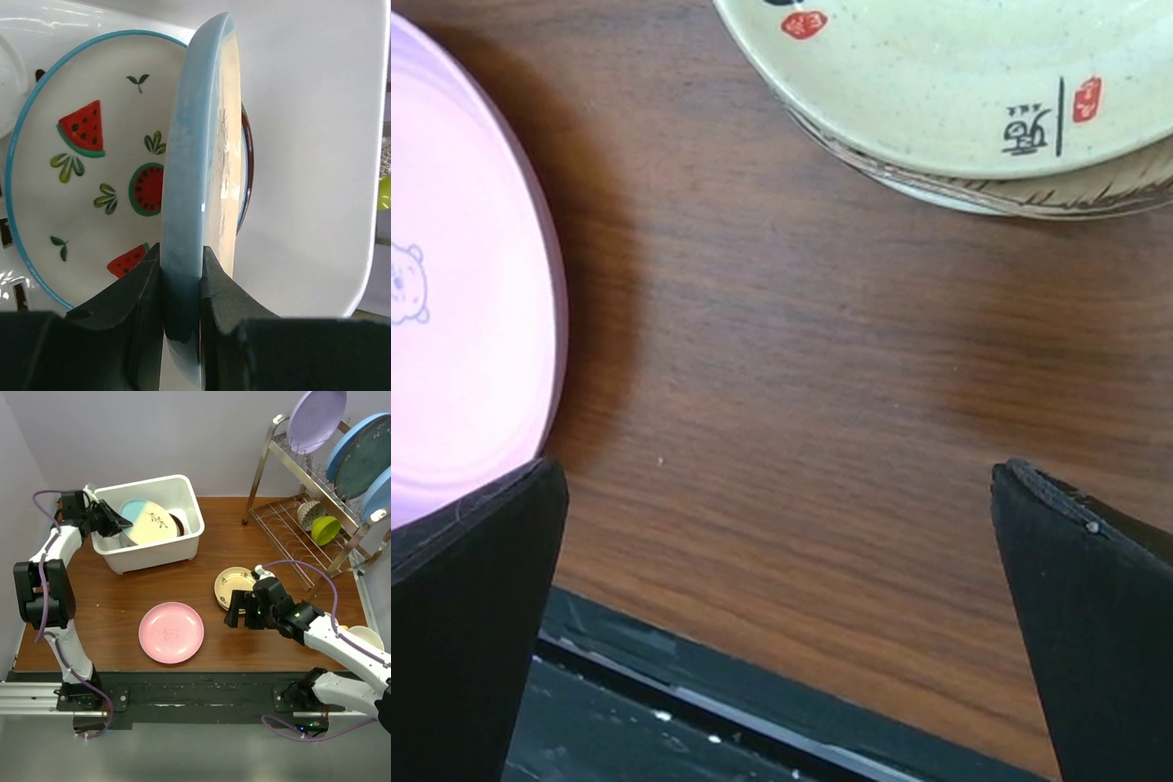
What distance separates the surface at x=1118, y=747 from the table at x=785, y=336? (in centimeters) No need to be exact.
Answer:
16 cm
Quick one: depth of the table at x=785, y=336? (in centimeters) No need to be exact.
Answer:
23 cm
which one closer to camera, the surface at x=597, y=285 or the tan plate at x=1011, y=16?
Answer:
the tan plate at x=1011, y=16
Depth to the surface at x=1100, y=98, please. (in centimeters) No need to be exact.
Answer:
16 cm
How far is the surface at x=479, y=713 from me, looking through this camera? (in centimeters) No need to be exact.
Answer:
11 cm
Not the pixel distance, the real one: how far is the surface at x=597, y=285 from the tan plate at x=1011, y=16? (in centimeters) No need to be exact.
Answer:
16 cm
From where this photo was taken, how far away is the surface at x=865, y=387? (in centimeters) No need to be exact.
Answer:
23 cm
